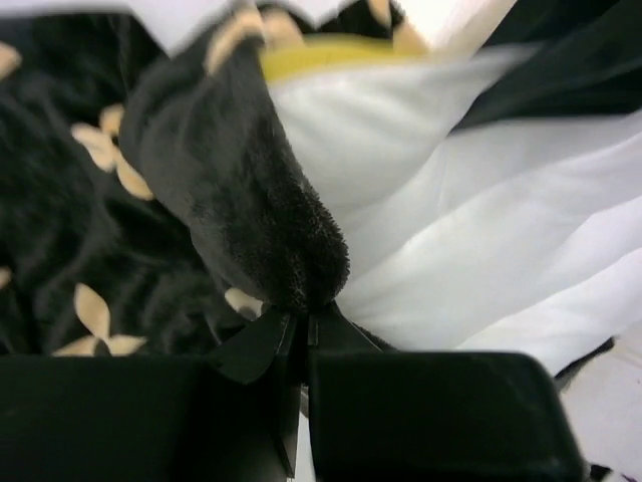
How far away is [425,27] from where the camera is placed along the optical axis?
0.987ft

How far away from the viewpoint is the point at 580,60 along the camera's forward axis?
0.12m

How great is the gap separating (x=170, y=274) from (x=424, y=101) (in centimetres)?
33.6

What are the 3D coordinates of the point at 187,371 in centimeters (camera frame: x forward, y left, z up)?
(3.4, 1.2, -1.1)

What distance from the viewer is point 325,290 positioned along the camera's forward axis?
0.380 ft

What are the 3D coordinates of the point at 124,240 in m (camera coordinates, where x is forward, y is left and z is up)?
(0.396, 0.202, 0.006)

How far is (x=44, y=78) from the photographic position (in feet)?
1.12

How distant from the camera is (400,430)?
0.099 feet

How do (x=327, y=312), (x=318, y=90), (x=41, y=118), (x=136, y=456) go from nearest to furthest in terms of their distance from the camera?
1. (x=136, y=456)
2. (x=327, y=312)
3. (x=318, y=90)
4. (x=41, y=118)

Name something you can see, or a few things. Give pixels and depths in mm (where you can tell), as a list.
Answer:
- pillow (482, 211)
- pillowcase (241, 201): 130 mm

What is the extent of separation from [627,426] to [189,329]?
48.2cm

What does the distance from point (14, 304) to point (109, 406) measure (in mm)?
520

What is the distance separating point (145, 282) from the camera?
16.33 inches

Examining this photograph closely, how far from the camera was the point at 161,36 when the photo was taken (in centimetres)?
33.0

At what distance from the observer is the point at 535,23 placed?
0.13 m

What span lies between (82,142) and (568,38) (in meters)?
0.39

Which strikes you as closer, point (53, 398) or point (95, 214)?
point (53, 398)

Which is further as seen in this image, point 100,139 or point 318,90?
point 100,139
